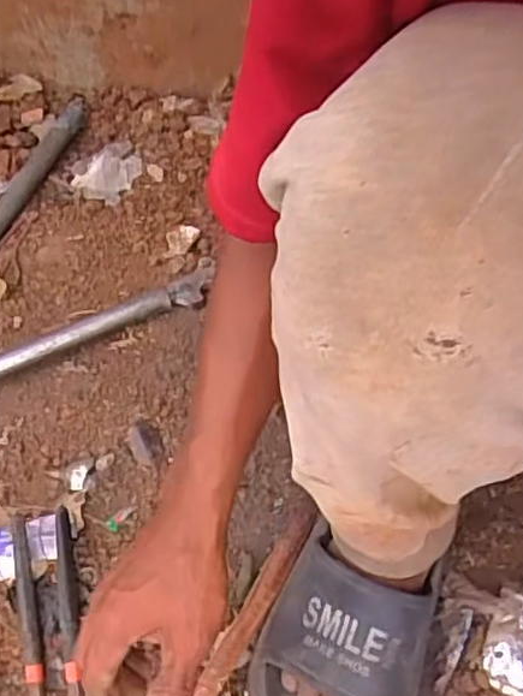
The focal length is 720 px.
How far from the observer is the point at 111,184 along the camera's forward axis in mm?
819

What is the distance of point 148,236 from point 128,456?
256 mm

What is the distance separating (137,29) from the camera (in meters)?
0.828

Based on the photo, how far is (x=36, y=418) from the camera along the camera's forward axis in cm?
68.6

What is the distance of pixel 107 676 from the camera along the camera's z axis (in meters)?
0.420

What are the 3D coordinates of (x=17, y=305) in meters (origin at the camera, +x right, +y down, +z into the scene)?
(-0.257, -0.044, 0.743)

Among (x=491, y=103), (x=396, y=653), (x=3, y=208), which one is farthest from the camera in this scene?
(x=3, y=208)

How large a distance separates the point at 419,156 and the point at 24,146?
0.782 meters

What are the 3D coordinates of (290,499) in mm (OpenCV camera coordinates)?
(24, 132, 630)

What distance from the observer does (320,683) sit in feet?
1.661

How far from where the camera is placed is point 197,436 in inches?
17.08

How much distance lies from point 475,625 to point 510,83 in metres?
0.492

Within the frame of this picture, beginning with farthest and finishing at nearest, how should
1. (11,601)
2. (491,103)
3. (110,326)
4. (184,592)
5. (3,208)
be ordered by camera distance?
(3,208), (110,326), (11,601), (184,592), (491,103)

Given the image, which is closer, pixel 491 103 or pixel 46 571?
pixel 491 103

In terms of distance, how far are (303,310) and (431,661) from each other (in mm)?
449

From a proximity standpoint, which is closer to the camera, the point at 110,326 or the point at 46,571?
the point at 46,571

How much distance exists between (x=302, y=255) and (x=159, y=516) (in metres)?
0.276

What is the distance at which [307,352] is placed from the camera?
210mm

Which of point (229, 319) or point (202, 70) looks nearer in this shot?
point (229, 319)

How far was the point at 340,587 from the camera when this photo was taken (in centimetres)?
52.0

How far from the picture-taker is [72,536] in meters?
0.620

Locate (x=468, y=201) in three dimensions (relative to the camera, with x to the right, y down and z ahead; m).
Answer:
(0.047, -0.034, 0.173)

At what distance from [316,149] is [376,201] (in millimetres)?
25
